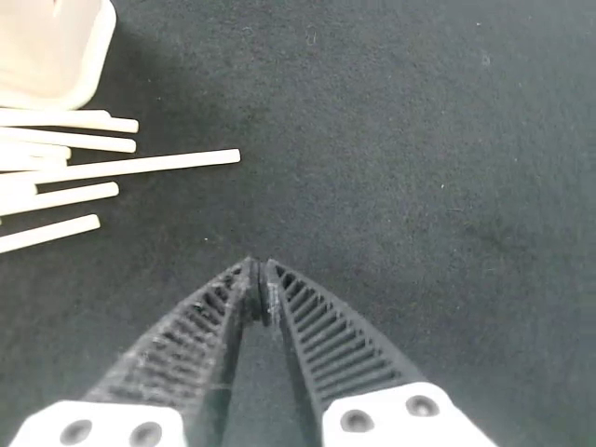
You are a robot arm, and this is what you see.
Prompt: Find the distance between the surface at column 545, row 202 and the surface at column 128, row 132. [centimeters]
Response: ~20.0 centimeters

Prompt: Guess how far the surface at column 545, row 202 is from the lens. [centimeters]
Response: ~21.1 centimeters

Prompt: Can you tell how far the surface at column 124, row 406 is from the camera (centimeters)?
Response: ~7.6 centimeters

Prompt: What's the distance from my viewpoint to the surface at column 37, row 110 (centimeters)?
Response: ~17.3 centimeters

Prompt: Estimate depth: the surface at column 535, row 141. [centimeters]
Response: ~22.3 centimeters

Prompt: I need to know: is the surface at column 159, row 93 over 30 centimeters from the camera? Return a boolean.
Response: False

